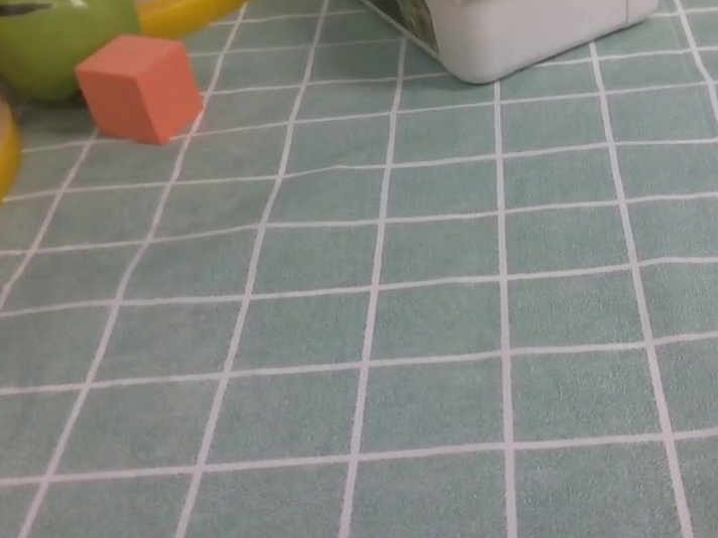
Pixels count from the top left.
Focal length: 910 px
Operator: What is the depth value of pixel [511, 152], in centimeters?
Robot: 40.5 cm.
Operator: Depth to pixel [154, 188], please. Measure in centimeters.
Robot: It's 43.4 cm away.
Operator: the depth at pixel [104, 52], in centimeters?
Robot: It's 46.6 cm away.
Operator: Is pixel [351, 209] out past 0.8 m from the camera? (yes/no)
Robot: no
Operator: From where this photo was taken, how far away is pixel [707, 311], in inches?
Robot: Somewhere near 12.1 in.
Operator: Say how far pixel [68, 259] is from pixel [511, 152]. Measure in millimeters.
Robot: 193 mm
